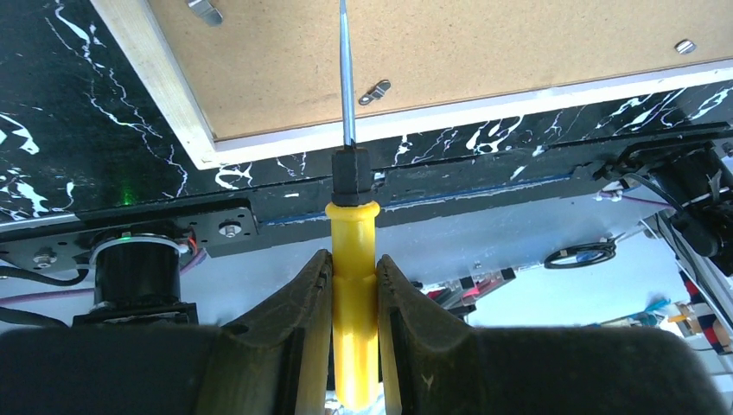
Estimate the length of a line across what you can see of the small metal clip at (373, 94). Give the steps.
Actual size ≈ 2.2 cm
Edges: (361, 105), (389, 82)
Size in pixels = √((389 − 361)² + (105 − 82)²) = 36 px
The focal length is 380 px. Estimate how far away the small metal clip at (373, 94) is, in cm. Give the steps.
Distance = focal length × actual size ÷ size in pixels = 380 × 2.2 ÷ 36 = 23.2 cm
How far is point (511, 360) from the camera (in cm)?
3.2
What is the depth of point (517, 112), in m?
0.258
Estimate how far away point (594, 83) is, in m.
0.261
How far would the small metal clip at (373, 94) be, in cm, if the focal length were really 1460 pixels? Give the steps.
Distance = focal length × actual size ÷ size in pixels = 1460 × 2.2 ÷ 36 = 89.2 cm
